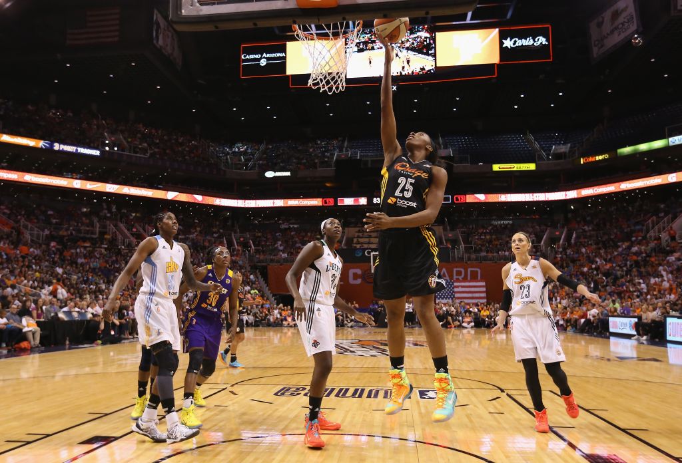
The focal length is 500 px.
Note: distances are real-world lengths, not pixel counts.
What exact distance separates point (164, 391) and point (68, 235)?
25743 mm

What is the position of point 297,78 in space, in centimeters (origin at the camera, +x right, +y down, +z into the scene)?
(-249, -873, 2847)

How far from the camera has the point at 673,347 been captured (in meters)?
14.6

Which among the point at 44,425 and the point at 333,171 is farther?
the point at 333,171

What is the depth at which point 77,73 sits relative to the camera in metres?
28.8

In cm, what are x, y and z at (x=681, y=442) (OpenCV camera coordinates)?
(325, 202, 477)

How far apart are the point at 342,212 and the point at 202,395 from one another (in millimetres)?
30942

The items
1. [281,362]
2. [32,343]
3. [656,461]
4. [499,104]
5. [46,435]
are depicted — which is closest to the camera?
[656,461]

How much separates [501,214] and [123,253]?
2578 cm

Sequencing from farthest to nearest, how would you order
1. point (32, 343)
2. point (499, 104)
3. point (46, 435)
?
point (499, 104)
point (32, 343)
point (46, 435)

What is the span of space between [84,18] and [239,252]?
51.5ft

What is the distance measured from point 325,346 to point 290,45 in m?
26.4

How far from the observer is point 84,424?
5453 millimetres

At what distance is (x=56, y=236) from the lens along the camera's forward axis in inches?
1045

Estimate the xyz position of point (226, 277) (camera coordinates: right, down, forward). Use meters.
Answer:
(-1.53, 0.61, 6.65)

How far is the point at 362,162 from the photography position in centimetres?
3459

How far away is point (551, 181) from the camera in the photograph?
36.0 m

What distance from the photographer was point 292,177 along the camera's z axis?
35.6 m

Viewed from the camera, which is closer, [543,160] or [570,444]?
[570,444]

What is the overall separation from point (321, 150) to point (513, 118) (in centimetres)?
1449

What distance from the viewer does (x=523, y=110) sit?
3550 cm

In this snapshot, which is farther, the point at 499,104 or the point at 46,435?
the point at 499,104

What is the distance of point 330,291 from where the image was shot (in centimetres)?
513
